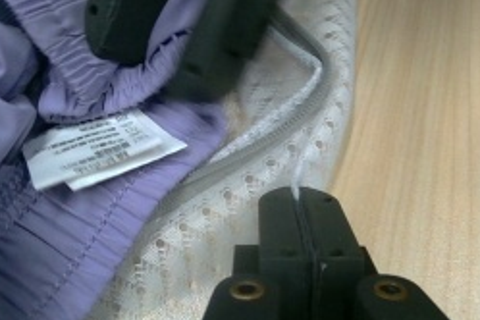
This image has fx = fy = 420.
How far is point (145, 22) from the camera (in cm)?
12.2
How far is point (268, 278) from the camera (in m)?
0.068
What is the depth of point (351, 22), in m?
0.141
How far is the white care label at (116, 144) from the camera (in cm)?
9.4
